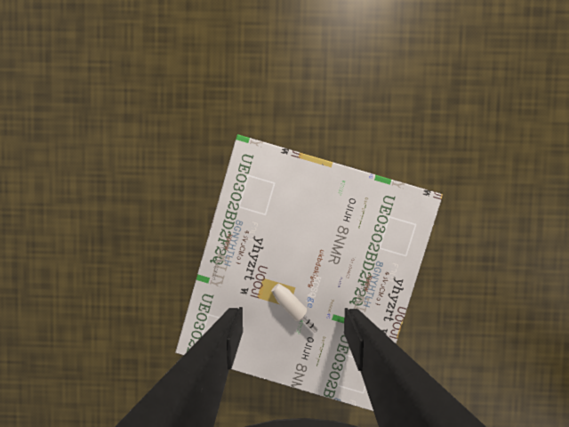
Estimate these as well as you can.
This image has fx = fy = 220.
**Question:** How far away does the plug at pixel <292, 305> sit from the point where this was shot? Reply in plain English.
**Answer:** The depth is 13.4 centimetres.

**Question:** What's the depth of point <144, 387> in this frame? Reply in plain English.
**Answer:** Close to 17.8 centimetres.

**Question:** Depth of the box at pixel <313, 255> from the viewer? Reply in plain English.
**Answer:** It's 14.3 centimetres away.

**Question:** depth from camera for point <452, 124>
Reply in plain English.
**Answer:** It's about 17.0 centimetres away.

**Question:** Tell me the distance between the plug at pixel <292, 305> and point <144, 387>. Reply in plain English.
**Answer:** Approximately 15.0 centimetres.

